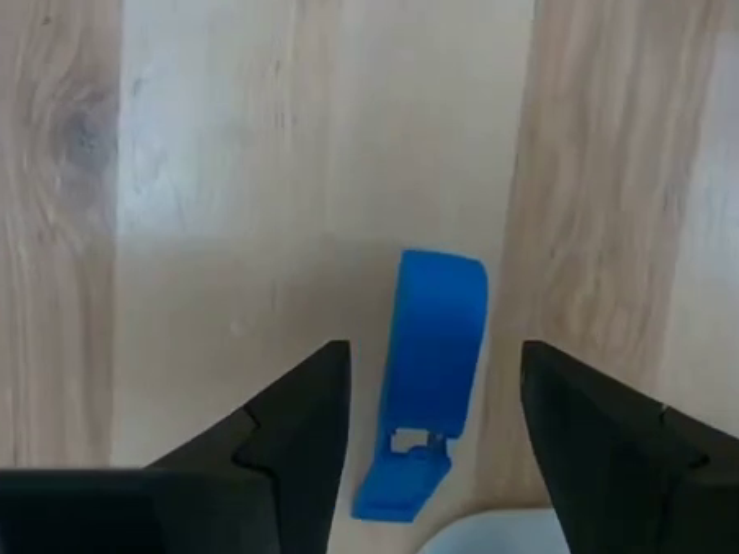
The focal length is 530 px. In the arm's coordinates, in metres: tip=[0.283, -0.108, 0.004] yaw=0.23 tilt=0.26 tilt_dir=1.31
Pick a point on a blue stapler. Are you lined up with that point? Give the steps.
Blue stapler: pixel (424, 381)
Where the gripper would land: (438, 360)
Error right in the picture ≈ -0.002 m
Error up in the picture ≈ -0.006 m
Picture right, in the arm's axes = (cos(yaw), sin(yaw)) = (cos(0.23), sin(0.23)) = (0.974, 0.228)
Picture up, in the arm's axes = (-sin(yaw), cos(yaw)) = (-0.228, 0.974)
Move = error right × picture right + error up × picture up = -0.002 × (0.974, 0.228) + (-0.006) × (-0.228, 0.974) = (-0.001, -0.006) m
Goal = tip + move = (0.283, -0.108) + (-0.001, -0.006) = (0.282, -0.114) m
Length of the move = √((-0.001)² + (-0.006)²) = 0.006 m
Lined up (within 0.02 m)? 0.006 < 0.02, so yes
